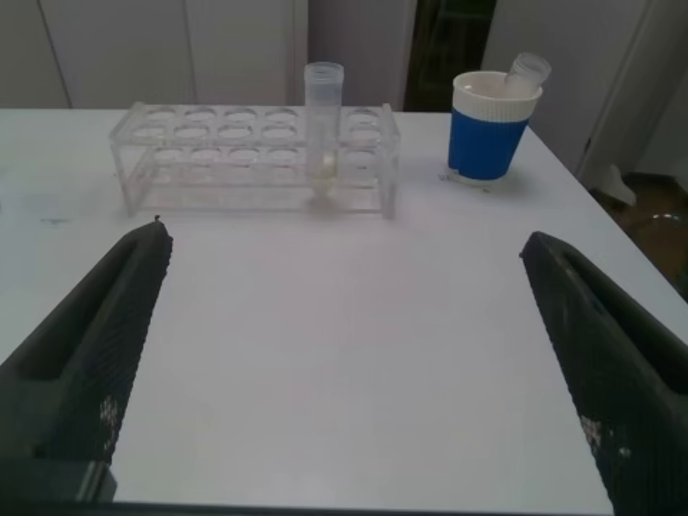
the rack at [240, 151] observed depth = 38.9cm.
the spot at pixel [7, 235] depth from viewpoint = 36.8cm.
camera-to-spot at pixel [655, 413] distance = 7.9cm.
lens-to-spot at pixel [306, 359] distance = 28.9cm.
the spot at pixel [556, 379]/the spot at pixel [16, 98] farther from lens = The spot at pixel [16, 98].
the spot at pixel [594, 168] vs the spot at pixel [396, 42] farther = The spot at pixel [594, 168].
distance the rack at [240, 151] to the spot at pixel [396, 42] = 91.3cm.
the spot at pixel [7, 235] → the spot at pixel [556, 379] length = 42.8cm.
